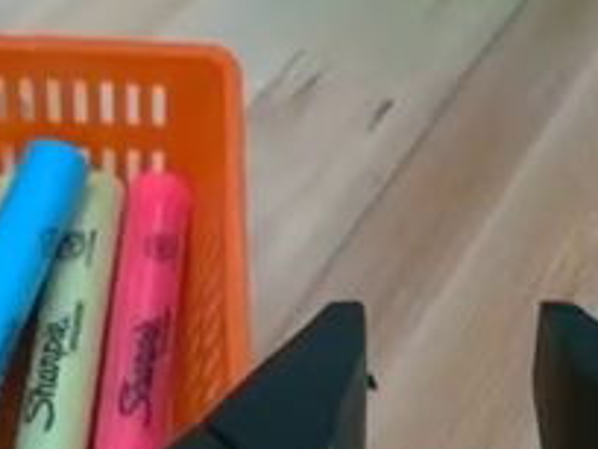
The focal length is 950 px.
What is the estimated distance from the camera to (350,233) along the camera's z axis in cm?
30.0

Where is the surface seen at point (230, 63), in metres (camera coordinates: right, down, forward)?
(-0.018, -0.043, 0.253)

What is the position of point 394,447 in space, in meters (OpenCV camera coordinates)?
(0.027, 0.062, 0.265)

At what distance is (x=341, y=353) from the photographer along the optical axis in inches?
3.56

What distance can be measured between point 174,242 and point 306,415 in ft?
0.64

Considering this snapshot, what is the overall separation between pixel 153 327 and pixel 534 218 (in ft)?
0.43

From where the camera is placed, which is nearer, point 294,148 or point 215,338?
point 215,338

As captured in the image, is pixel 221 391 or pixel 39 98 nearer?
pixel 221 391

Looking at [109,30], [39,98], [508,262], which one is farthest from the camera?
[109,30]

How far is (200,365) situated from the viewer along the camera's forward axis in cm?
24.0

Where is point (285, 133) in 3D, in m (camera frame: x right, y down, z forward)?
(-0.004, -0.030, 0.317)

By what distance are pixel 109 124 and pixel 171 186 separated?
24 millimetres

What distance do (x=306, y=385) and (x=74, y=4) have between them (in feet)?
0.92

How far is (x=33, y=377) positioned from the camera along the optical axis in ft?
0.80

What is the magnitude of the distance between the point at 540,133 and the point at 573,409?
0.828 ft

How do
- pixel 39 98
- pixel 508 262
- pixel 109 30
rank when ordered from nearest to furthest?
1. pixel 39 98
2. pixel 508 262
3. pixel 109 30

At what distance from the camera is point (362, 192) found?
0.31m

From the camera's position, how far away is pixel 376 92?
13.05 inches

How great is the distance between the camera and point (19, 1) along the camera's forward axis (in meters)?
0.33

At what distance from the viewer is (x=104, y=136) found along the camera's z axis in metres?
0.27

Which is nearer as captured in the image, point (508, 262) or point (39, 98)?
point (39, 98)

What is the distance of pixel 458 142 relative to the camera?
324 mm

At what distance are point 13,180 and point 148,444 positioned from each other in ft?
0.25
